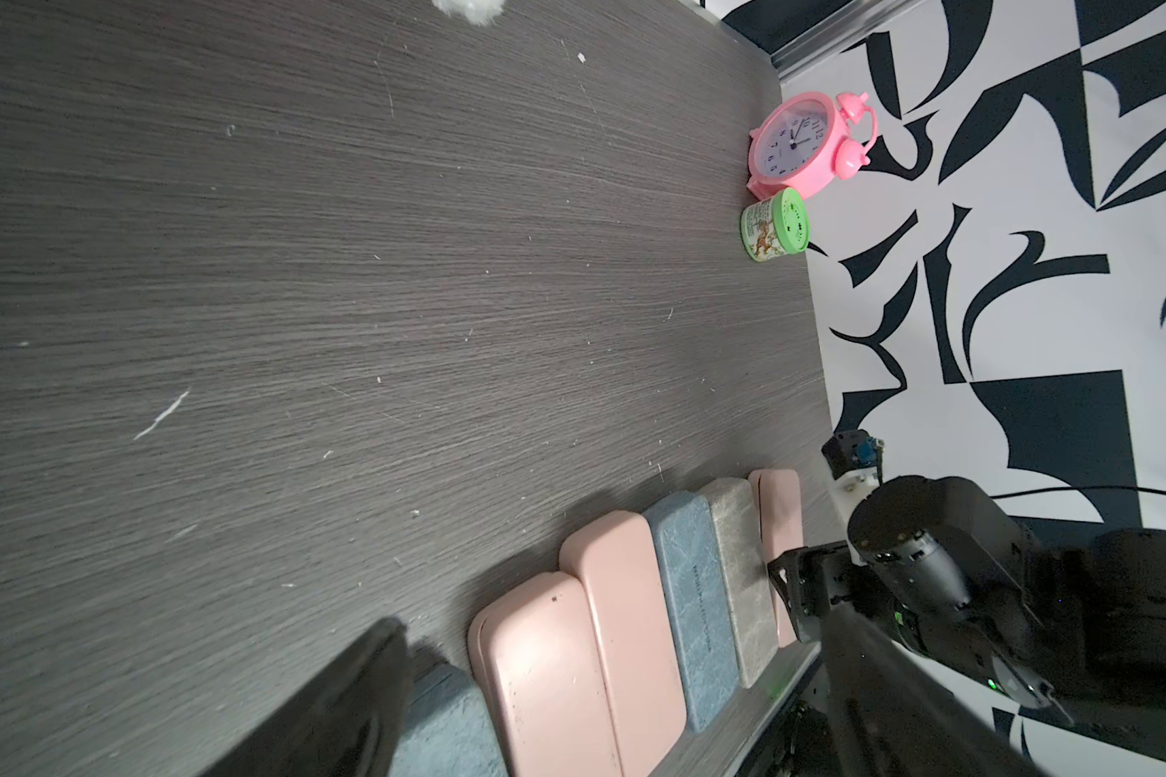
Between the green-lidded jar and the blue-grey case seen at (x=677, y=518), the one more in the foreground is the blue-grey case.
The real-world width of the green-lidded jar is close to 7.6 centimeters.
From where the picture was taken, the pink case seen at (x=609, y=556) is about 30.7 centimeters away.
